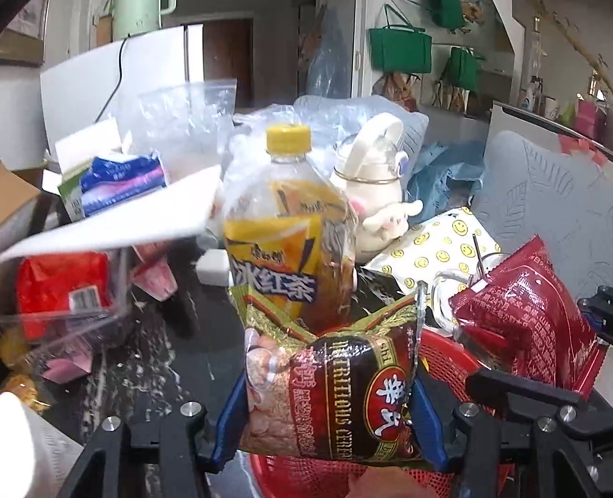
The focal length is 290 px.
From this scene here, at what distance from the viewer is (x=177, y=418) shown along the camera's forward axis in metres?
0.07

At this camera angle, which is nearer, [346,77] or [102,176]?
[102,176]

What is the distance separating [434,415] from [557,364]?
6.6 cm

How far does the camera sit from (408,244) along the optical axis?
1.137ft

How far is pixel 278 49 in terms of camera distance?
2.57 metres

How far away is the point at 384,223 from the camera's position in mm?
319

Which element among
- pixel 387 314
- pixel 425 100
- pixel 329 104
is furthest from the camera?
pixel 425 100

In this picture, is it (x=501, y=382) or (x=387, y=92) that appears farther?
(x=387, y=92)

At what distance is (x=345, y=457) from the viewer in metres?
0.08

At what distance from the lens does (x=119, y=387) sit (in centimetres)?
21.8

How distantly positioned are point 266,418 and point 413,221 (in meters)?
0.35

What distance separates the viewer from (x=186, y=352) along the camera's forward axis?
0.860 ft

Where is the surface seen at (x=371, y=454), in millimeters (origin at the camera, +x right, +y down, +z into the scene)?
(21, 69, 77)

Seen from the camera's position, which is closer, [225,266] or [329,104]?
[225,266]

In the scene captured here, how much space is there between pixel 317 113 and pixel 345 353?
646 millimetres

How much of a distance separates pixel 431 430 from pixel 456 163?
170.4 cm

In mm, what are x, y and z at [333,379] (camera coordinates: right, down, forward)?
(8, 39, 79)

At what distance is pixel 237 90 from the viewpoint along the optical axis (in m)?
3.19

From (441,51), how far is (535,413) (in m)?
2.45

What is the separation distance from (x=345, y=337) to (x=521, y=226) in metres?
0.54

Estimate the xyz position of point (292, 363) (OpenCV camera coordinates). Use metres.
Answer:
(-0.005, 0.035, 0.083)

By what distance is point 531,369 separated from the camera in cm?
7.7

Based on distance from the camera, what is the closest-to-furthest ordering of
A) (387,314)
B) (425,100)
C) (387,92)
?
(387,314) → (387,92) → (425,100)
